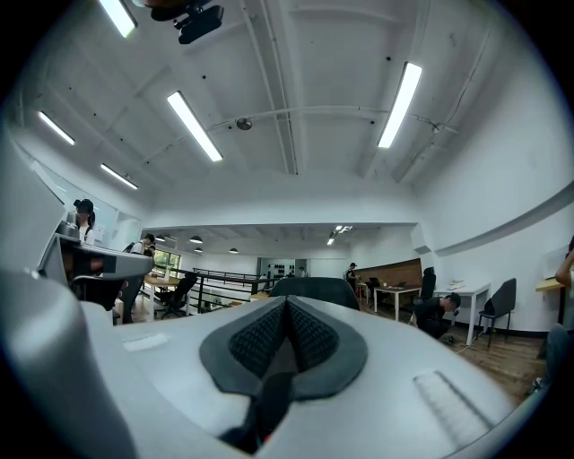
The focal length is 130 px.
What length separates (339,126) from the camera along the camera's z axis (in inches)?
76.20

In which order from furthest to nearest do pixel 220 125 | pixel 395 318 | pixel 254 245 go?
pixel 254 245 > pixel 395 318 > pixel 220 125

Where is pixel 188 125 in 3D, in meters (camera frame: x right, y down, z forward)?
(-1.289, -1.369, 1.296)

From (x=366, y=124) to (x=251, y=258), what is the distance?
524.0 cm

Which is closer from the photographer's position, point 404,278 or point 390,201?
point 390,201

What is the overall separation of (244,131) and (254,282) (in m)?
2.945

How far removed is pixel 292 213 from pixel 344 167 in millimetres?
1664

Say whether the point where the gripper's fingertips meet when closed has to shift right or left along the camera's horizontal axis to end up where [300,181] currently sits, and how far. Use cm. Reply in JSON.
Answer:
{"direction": "right", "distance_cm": 32.2}

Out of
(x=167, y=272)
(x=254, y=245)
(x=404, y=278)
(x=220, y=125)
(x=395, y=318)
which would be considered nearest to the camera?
(x=220, y=125)

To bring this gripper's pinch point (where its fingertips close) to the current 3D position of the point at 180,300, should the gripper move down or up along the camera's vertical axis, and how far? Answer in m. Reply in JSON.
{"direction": "down", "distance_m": 1.333}

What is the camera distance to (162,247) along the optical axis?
555.3 centimetres

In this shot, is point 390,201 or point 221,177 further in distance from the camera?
point 221,177

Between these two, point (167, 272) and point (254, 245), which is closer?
point (167, 272)

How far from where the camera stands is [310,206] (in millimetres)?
2786

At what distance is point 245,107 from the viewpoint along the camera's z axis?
1735 millimetres

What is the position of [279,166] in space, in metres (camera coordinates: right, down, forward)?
(-0.168, -1.525, 3.094)

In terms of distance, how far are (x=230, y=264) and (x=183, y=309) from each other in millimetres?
2807

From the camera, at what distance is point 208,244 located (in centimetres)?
554.1

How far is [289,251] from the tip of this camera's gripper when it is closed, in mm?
5027

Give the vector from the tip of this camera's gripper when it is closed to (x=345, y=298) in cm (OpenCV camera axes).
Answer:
(21.9, 19.7, 32.4)

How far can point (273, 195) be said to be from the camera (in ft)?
9.847

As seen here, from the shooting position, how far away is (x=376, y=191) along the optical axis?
2650 mm

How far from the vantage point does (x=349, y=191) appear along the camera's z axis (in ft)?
9.029

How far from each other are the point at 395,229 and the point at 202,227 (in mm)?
5539

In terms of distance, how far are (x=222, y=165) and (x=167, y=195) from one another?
101.59 inches

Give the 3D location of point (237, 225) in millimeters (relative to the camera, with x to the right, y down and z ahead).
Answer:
(-1116, -87, 2975)

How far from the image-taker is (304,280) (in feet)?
1.736
